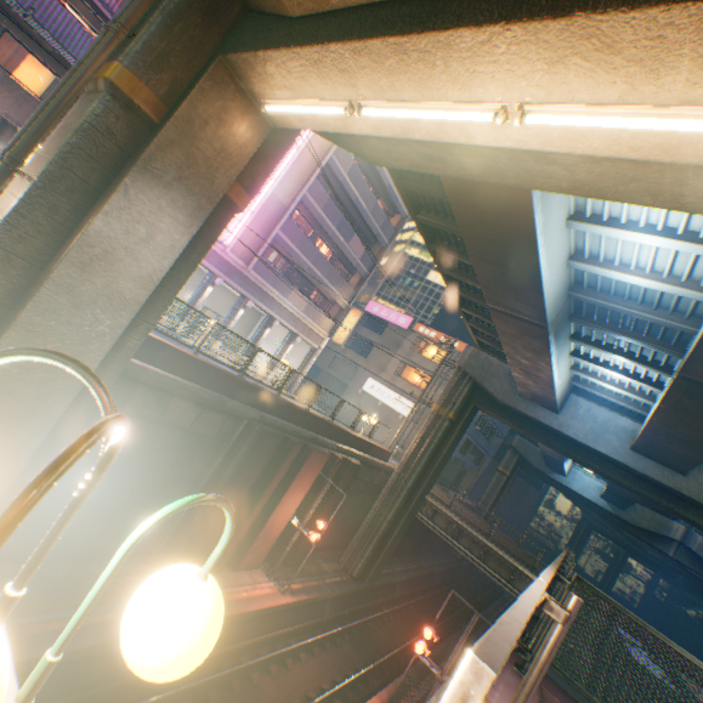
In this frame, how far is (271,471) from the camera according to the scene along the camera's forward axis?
1594cm

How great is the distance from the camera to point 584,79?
3603 millimetres

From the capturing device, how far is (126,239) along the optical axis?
668cm

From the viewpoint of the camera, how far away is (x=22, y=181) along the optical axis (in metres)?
6.24

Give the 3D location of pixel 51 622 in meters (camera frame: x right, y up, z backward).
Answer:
(-7.47, -6.70, -9.76)

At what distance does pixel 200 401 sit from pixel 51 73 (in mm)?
15075

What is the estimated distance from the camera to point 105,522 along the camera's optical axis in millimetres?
11963

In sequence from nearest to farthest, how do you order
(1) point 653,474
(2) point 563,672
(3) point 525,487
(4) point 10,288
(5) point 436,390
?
(2) point 563,672 < (4) point 10,288 < (1) point 653,474 < (5) point 436,390 < (3) point 525,487

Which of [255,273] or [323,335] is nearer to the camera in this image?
[255,273]

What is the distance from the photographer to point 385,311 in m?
42.9

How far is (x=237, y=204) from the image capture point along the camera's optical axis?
27.1 feet

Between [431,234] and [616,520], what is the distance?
40.1 m

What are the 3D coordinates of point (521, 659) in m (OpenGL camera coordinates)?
(2.11, -3.82, -5.03)

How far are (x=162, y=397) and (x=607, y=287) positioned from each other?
1359 cm

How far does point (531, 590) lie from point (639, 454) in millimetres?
20893

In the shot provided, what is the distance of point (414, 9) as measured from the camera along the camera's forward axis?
433cm

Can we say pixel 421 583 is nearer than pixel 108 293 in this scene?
No

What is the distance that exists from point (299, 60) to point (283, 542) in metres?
18.7

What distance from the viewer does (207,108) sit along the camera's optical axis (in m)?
6.71

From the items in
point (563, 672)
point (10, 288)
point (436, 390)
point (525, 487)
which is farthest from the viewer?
point (525, 487)

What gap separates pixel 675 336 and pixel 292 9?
12882mm

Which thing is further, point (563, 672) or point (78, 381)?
point (78, 381)

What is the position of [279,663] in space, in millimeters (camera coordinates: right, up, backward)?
(-2751, -11839, -15207)
